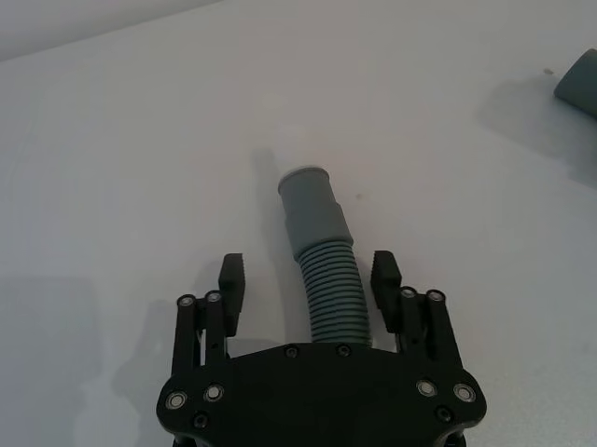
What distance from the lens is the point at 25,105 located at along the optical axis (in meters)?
0.23

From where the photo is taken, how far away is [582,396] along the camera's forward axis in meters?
0.15

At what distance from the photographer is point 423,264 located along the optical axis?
0.592ft

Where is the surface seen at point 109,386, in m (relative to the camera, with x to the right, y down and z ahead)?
(-0.074, 0.064, 0.144)

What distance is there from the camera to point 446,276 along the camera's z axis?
178mm

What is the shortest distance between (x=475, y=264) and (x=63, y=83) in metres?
0.27

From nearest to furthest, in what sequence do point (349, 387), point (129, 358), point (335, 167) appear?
point (349, 387) < point (129, 358) < point (335, 167)

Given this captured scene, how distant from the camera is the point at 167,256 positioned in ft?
0.57

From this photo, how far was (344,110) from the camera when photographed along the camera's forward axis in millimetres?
236

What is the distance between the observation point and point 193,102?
234 millimetres

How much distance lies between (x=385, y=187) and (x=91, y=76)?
20.6 centimetres

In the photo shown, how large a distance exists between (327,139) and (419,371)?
0.485ft

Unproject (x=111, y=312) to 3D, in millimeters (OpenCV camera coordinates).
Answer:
(-81, 38, 159)

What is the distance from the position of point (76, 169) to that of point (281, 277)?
0.425 feet

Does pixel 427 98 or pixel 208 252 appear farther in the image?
pixel 427 98

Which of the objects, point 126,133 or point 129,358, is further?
point 126,133

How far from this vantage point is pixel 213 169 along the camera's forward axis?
203 mm

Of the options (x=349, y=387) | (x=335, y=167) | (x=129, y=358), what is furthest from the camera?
(x=335, y=167)

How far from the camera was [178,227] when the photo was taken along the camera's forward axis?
0.597 ft

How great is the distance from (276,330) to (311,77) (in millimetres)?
178

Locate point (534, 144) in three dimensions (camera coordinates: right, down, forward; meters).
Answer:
(0.150, -0.051, 0.230)

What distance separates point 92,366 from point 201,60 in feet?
0.69

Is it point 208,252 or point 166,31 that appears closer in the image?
point 208,252
